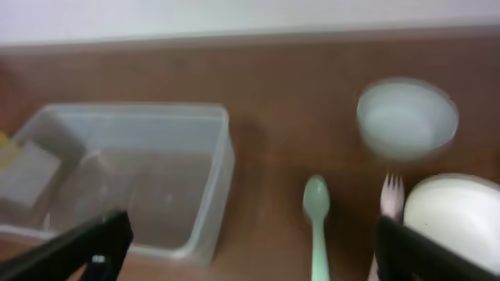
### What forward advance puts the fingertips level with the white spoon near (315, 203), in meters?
Looks like 0.189 meters.

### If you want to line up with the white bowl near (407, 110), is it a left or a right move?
That's right.

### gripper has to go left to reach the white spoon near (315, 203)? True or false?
false

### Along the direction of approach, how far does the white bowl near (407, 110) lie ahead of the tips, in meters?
The white bowl near (407, 110) is 0.297 meters ahead.

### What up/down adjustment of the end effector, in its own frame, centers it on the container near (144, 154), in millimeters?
The up/down move of the end effector in its own frame that lines it up with the container near (144, 154) is 130 millimeters down.

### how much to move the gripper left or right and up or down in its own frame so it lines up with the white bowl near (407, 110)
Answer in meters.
Move the gripper 0.241 meters to the right and 0.048 meters down.

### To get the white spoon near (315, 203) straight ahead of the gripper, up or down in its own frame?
Shift down.

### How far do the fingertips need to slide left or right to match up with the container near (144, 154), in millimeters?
That's 176 millimeters to the left.

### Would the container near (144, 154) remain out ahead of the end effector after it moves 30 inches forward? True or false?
false

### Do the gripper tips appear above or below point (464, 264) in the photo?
The gripper tips appear above point (464, 264) in the photo.

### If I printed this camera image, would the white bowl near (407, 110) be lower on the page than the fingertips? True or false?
False.

